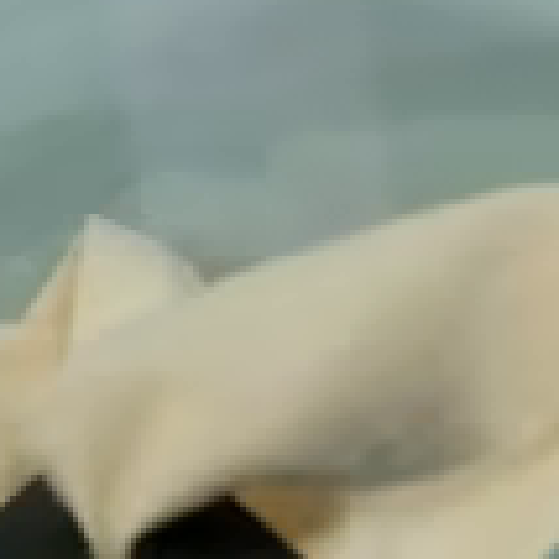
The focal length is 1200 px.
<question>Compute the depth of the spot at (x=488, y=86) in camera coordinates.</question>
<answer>~18 centimeters</answer>
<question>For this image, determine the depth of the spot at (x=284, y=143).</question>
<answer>~19 centimeters</answer>
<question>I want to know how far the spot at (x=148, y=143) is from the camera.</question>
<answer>~20 centimeters</answer>
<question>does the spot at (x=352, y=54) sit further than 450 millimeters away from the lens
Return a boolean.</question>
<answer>False</answer>
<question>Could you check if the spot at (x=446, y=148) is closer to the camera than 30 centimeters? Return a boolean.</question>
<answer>True</answer>
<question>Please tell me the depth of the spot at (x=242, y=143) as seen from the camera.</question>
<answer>~19 centimeters</answer>
